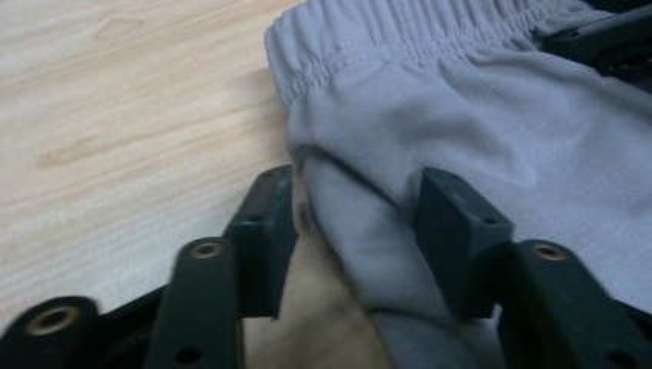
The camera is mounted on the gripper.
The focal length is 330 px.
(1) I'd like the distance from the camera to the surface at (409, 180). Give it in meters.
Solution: around 0.097 m
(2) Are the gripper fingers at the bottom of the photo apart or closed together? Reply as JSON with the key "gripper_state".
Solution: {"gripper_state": "apart"}
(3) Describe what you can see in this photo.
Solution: A grey piece of fabric with a gathered, stitched edge lies on a light wood-grain surface. Two black gripper fingers reach in from the bottom, one on either side of the fabric's left edge. Another dark object, partly out of view, is at the top right by the fabric.
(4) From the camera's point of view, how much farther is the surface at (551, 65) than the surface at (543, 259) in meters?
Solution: around 0.056 m
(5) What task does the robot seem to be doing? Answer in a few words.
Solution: Handling a garment, perhaps to fold it
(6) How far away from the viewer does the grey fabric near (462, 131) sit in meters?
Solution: around 0.106 m
